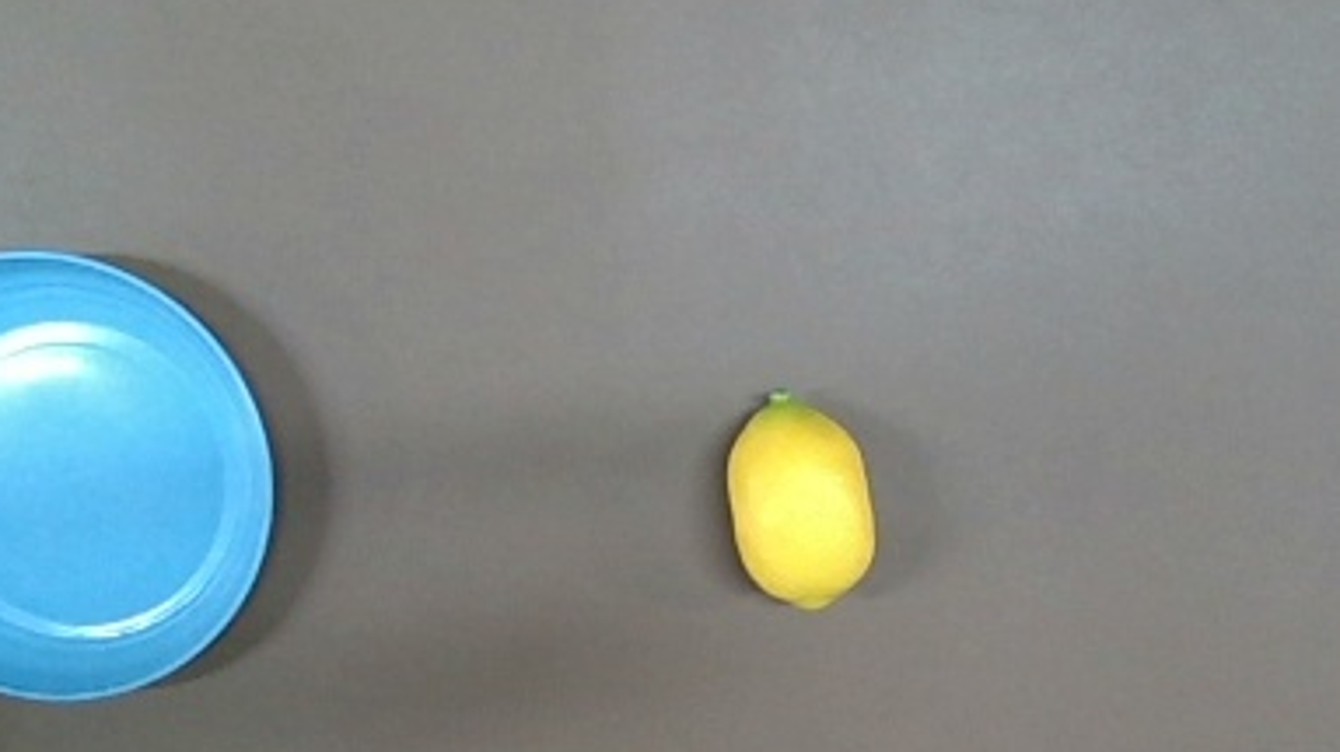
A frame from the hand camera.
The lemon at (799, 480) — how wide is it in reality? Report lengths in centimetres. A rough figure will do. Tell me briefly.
The physical width of the lemon at (799, 480) comes out to 6 cm.
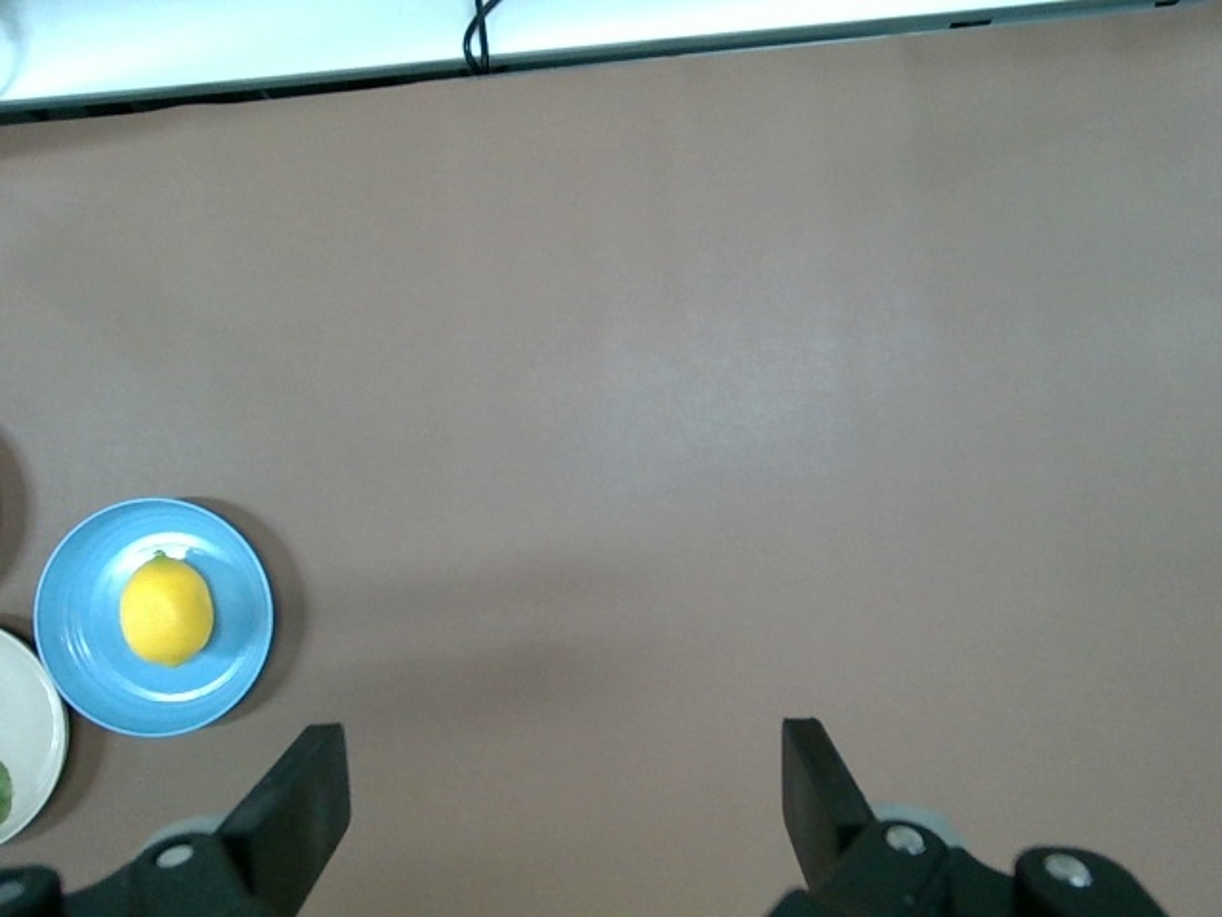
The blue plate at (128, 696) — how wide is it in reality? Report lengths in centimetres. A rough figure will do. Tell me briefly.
The physical width of the blue plate at (128, 696) comes out to 20 cm.
